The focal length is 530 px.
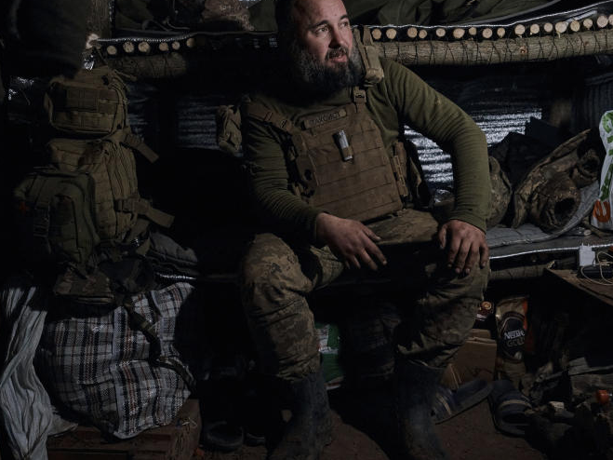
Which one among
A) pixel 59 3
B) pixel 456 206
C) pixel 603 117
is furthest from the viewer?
pixel 603 117

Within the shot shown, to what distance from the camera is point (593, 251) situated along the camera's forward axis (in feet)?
10.2

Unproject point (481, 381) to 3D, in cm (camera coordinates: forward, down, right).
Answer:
(312, 89, 103)

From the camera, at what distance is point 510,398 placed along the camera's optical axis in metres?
2.86

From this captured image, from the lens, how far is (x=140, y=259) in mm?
3051

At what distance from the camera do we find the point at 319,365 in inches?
102

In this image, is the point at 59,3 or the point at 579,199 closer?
the point at 59,3

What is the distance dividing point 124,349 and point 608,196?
9.47 feet

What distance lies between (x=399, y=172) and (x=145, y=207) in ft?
4.77

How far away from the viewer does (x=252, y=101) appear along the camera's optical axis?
2871mm

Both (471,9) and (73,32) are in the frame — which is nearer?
(73,32)

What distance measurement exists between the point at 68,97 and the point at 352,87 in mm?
1453

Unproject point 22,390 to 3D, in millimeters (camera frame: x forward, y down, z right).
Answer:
(2666, 762, -1347)

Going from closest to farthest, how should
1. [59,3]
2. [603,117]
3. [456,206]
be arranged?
[59,3] → [456,206] → [603,117]

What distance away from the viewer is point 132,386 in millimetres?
2720

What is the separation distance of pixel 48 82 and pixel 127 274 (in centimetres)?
110

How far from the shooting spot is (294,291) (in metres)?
2.45

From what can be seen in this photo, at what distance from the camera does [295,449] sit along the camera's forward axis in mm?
2526

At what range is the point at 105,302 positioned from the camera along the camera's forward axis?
266 centimetres

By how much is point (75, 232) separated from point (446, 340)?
1.84 m

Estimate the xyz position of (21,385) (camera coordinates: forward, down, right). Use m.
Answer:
(2.67, 0.74, -1.35)

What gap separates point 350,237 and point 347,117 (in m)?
0.76

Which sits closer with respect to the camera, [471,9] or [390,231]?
[390,231]
